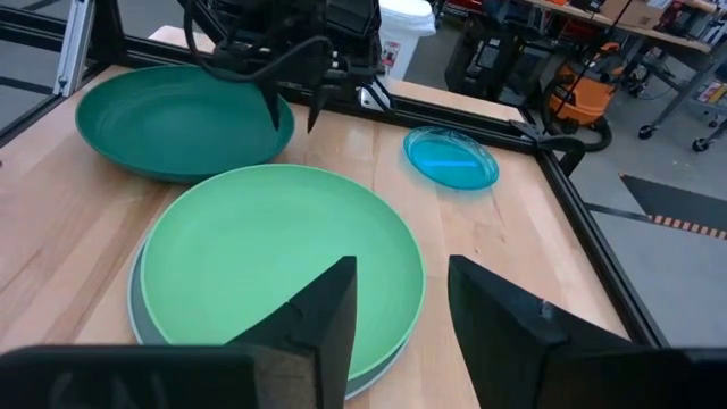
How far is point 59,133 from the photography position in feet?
1.416

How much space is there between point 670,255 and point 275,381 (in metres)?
2.892

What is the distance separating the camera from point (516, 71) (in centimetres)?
293.0

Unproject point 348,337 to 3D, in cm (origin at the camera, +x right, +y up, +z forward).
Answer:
(-0.4, -3.1, 8.6)

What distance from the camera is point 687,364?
0.115 ft

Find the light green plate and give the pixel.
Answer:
(278,256)

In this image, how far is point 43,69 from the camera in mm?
541

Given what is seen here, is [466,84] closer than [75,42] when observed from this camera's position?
No

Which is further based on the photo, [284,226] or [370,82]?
[370,82]

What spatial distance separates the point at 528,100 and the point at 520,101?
98mm

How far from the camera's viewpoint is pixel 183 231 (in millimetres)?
346

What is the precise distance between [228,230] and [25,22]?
0.515 metres

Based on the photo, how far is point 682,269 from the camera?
214.2 centimetres

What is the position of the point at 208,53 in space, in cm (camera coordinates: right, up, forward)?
(-25.1, 24.8, 58.7)

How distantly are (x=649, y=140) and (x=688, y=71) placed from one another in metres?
0.772

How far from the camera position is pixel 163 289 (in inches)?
11.74

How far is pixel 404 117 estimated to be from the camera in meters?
0.626
